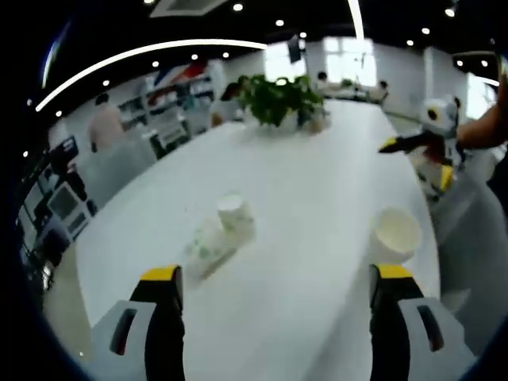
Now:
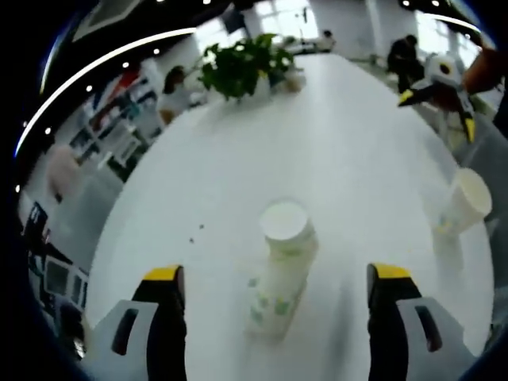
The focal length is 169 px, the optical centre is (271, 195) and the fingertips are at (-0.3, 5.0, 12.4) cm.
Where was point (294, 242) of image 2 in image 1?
[230, 215]
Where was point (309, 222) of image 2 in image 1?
[246, 207]
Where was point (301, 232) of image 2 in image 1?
[236, 209]
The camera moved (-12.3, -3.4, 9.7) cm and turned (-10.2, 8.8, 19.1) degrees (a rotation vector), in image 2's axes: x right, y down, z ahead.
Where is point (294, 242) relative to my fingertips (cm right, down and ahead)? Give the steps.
Match in image 1: (230, 215)
Lens distortion: small
Without the rotation = (230, 215) rotated by (10.2, -8.8, -19.1) degrees = (207, 203)
Parallax in x = 207 - 294 = -87 px
Pixels from centre = 207 - 271 = -64 px
Depth = (focal length × move right - pixels from centre × move ahead) / parallax = (169 × (-12.3) - (-64) × 9.7) / (-87) = (-2078.7 - (-620.8)) / (-87) = -1457.9 / (-87) = 16.8 cm
Right of the camera ≈ 2.3 cm
Down from the camera ≈ 4.9 cm
Offset = (right, down, depth) - fingertips = (2.3, 4.9, 16.8) - (-0.3, 5.0, 12.4) = (2.6, -0.1, 4.4) cm
Between the fingers? no
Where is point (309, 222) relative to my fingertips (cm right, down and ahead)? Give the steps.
Match in image 1: (246, 207)
Lens distortion: small
Without the rotation = (246, 207) rotated by (10.2, -8.8, -19.1) degrees = (220, 189)
Parallax in x = 220 - 309 = -89 px
Pixels from centre = 220 - 271 = -51 px
Depth = (focal length × move right - pixels from centre × move ahead) / parallax = (169 × (-12.3) - (-51) × 9.7) / (-89) = (-2078.7 - (-494.7)) / (-89) = -1584 / (-89) = 17.8 cm
Right of the camera ≈ 4.1 cm
Down from the camera ≈ 3.0 cm
Offset = (right, down, depth) - fingertips = (4.1, 3.0, 17.8) - (-0.3, 5.0, 12.4) = (4.4, -2.0, 5.4) cm
Between the fingers? no
